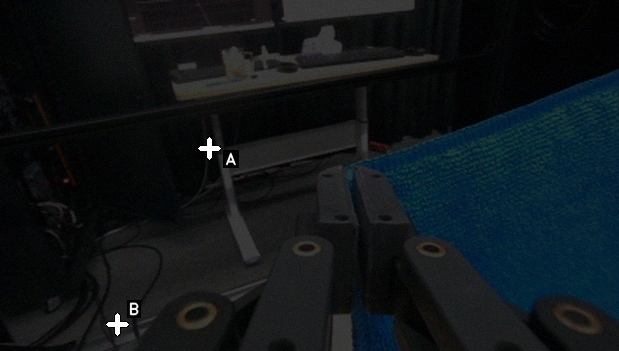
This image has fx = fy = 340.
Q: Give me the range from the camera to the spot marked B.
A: 1.22m.
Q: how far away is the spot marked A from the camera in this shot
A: 1.88m.
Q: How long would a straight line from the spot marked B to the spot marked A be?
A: 0.96m.
